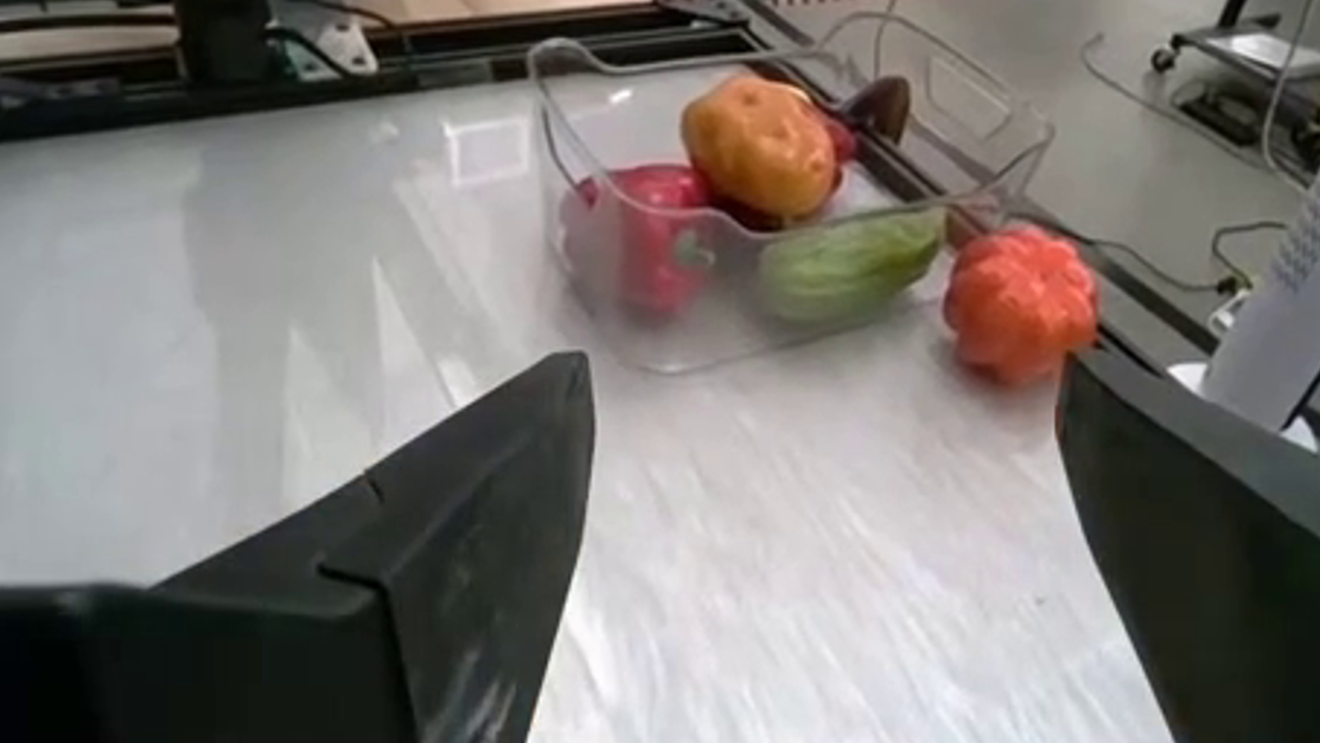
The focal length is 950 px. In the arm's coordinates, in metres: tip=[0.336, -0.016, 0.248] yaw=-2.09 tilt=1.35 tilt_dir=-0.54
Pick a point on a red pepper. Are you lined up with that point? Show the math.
Red pepper: at (648, 243)
Going straight down, the gripper lands: below the picture
Error right in the picture ≈ -0.034 m
Error up in the picture ≈ 0.277 m
Picture right, in the arm's axes = (cos(yaw), sin(yaw)) = (cos(-2.09), sin(-2.09)) = (-0.496, -0.868)
Picture up, in the arm's axes = (-sin(yaw), cos(yaw)) = (0.868, -0.496)
Move = error right × picture right + error up × picture up = -0.034 × (-0.496, -0.868) + 0.277 × (0.868, -0.496) = (0.257, -0.108) m
New position = tip + move = (0.336, -0.016) + (0.257, -0.108) = (0.593, -0.124) m
Length of the move = √(0.257² + (-0.108)²) = 0.279 m
Lined up (within 0.02 m)? 0.279 ≥ 0.02, so no
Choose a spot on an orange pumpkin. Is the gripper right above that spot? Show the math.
Orange pumpkin: at (1024, 287)
Going straight down, the gripper lands: below the picture
Error right in the picture ≈ 0.153 m
Error up in the picture ≈ 0.302 m
Picture right, in the arm's axes = (cos(yaw), sin(yaw)) = (cos(-2.09), sin(-2.09)) = (-0.496, -0.868)
Picture up, in the arm's axes = (-sin(yaw), cos(yaw)) = (0.868, -0.496)
Move = error right × picture right + error up × picture up = 0.153 × (-0.496, -0.868) + 0.302 × (0.868, -0.496) = (0.186, -0.283) m
New position = tip + move = (0.336, -0.016) + (0.186, -0.283) = (0.522, -0.299) m
Length of the move = √(0.186² + (-0.283)²) = 0.339 m
Lined up (within 0.02 m)? 0.339 ≥ 0.02, so no
